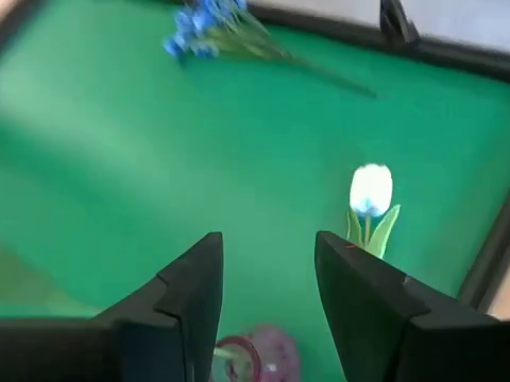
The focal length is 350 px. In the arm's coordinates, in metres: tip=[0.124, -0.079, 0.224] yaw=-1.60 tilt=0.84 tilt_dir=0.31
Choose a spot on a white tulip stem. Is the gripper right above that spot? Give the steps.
White tulip stem: at (369, 219)
Spot straight below the gripper: (338, 308)
Error right in the picture: about 0.037 m
Error up in the picture: about 0.079 m
Picture right, in the arm's axes = (cos(yaw), sin(yaw)) = (cos(-1.60), sin(-1.60)) = (-0.029, -1.000)
Picture up, in the arm's axes = (-sin(yaw), cos(yaw)) = (1.000, -0.029)
Move = error right * picture right + error up * picture up = 0.037 * (-0.029, -1.000) + 0.079 * (1.000, -0.029) = (0.078, -0.039) m
New position = tip + move = (0.124, -0.079) + (0.078, -0.039) = (0.202, -0.118) m
Length of the move = sqrt(0.078^2 + (-0.039)^2) = 0.087 m
Lined up (within 0.02 m)? 0.087 >= 0.02, so no
